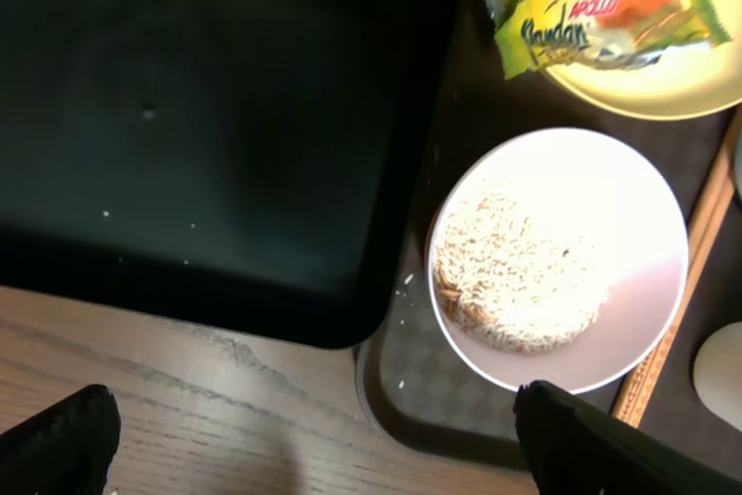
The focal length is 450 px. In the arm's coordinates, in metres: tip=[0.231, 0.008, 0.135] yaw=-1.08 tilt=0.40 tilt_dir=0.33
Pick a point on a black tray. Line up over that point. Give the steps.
Black tray: at (150, 156)
Going straight down, the gripper lands at: (292, 295)
Gap right in the image ≈ -0.074 m
Gap up in the image ≈ 0.072 m
Image right, in the arm's axes = (cos(yaw), sin(yaw)) = (cos(-1.08), sin(-1.08)) = (0.471, -0.882)
Image up, in the arm's axes = (-sin(yaw), cos(yaw)) = (0.882, 0.471)
Move = gap right · image right + gap up · image up = -0.074 · (0.471, -0.882) + 0.072 · (0.882, 0.471) = (0.029, 0.099) m
Target = tip + move = (0.231, 0.008) + (0.029, 0.099) = (0.260, 0.107) m
Length of the move = √(0.029² + 0.099²) = 0.103 m
Lined up to begin with (within 0.02 m)? 0.103 ≥ 0.02, so no
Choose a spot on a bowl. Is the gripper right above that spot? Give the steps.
Bowl: at (602, 190)
Going straight down, the gripper lands at: (292, 295)
Gap right in the image ≈ 0.151 m
Gap up in the image ≈ 0.057 m
Image right, in the arm's axes = (cos(yaw), sin(yaw)) = (cos(-1.08), sin(-1.08)) = (0.471, -0.882)
Image up, in the arm's axes = (-sin(yaw), cos(yaw)) = (0.882, 0.471)
Move = gap right · image right + gap up · image up = 0.151 · (0.471, -0.882) + 0.057 · (0.882, 0.471) = (0.121, -0.106) m
Target = tip + move = (0.231, 0.008) + (0.121, -0.106) = (0.352, -0.098) m
Length of the move = √(0.121² + (-0.106)²) = 0.161 m
Lined up (within 0.02 m)? 0.161 ≥ 0.02, so no
